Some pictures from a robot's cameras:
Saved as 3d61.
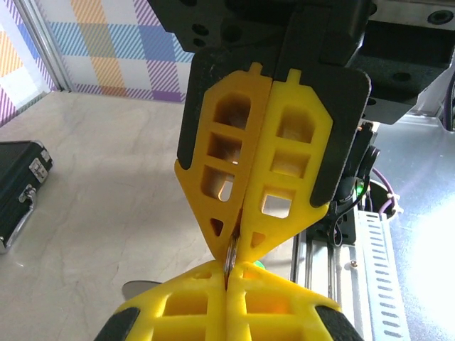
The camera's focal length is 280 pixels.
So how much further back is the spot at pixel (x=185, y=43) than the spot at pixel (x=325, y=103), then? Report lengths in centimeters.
Approximately 3.7 centimeters
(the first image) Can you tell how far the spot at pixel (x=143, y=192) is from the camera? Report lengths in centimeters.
Approximately 49.7 centimeters
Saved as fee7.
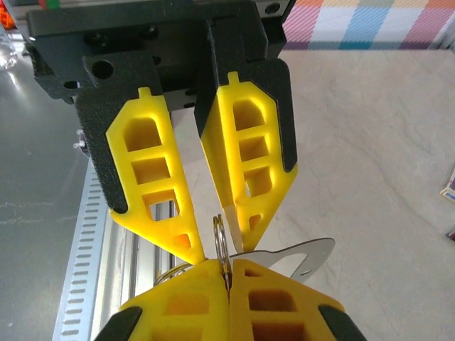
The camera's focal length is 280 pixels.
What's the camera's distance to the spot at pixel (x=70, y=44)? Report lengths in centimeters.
Approximately 8.5 centimeters
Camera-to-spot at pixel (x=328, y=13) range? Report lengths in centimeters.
Approximately 65.8 centimeters
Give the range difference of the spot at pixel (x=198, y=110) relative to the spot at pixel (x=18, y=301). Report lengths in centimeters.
Approximately -19.2 centimeters
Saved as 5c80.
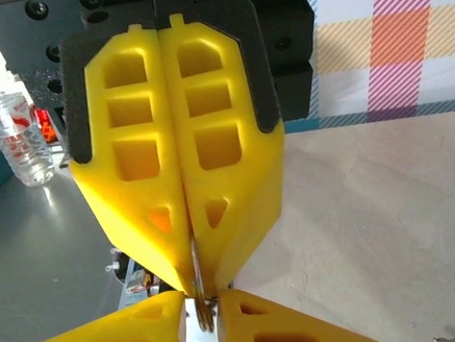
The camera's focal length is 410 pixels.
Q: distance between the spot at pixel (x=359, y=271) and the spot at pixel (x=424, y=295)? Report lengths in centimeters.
Approximately 6.7 centimeters
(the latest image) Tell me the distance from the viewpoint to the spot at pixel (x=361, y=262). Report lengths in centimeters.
Approximately 48.6 centimeters
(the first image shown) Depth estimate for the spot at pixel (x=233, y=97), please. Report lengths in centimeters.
Approximately 8.5 centimeters
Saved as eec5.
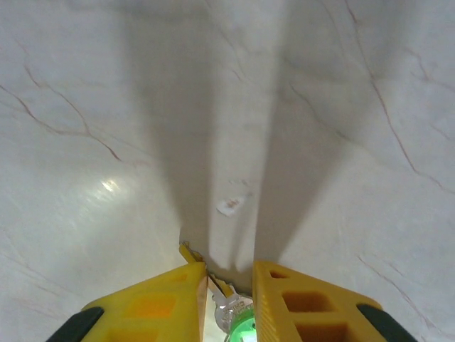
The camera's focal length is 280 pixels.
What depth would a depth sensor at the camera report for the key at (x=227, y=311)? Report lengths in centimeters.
Approximately 9.8 centimeters
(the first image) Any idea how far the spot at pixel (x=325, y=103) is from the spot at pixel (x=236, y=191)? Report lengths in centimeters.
Approximately 3.7 centimeters
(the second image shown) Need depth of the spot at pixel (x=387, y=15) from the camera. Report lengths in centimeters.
Approximately 67.9 centimeters
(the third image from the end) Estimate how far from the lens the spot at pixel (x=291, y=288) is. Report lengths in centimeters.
Approximately 7.1 centimeters
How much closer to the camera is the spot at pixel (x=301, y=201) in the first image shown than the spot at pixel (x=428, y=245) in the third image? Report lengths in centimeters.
41.0 centimeters
